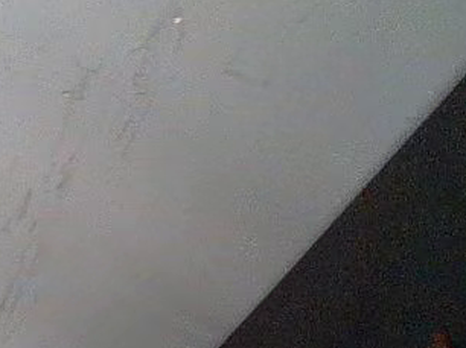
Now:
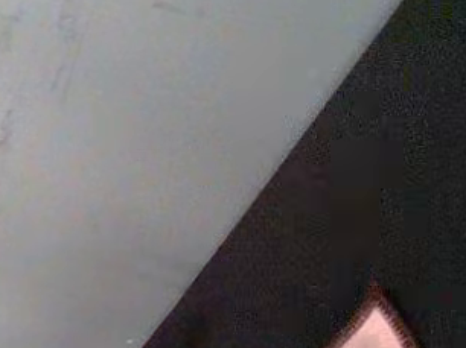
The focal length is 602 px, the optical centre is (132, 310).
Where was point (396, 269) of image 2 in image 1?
[457, 324]
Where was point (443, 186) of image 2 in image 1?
out of view
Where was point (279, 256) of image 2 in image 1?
[325, 314]
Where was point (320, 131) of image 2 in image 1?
[368, 200]
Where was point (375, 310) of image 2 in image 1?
out of view
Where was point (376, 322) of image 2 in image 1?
out of view
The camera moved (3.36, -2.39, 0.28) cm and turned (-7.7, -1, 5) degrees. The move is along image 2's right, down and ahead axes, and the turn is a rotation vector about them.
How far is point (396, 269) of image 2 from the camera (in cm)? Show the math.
Match in image 1: (457, 324)
Lens distortion: small
Without the rotation = (457, 324) rotated by (7.7, 1, -5) degrees = (470, 213)
Disparity in x = 470 - 396 = 74 px
Pixels from centre = 470 - 132 = 338 px
Depth = (focal length * move right - pixels from centre * move ahead) / disparity = (602 * 3.36 - 338 * 0.28) / 74 = (2022.72 - 94.64) / 74 = 1928.08 / 74 = 26.1 cm
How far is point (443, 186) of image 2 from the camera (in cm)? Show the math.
Match in image 1: out of view, so can't triangulate
Depth by eye ~ 24.3 cm
